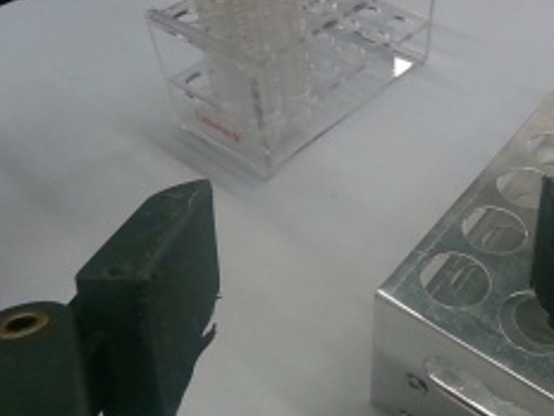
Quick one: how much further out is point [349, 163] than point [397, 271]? 142mm
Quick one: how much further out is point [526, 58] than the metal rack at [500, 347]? 217mm
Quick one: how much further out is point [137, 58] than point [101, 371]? 317mm
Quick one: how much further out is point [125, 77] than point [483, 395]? 236mm
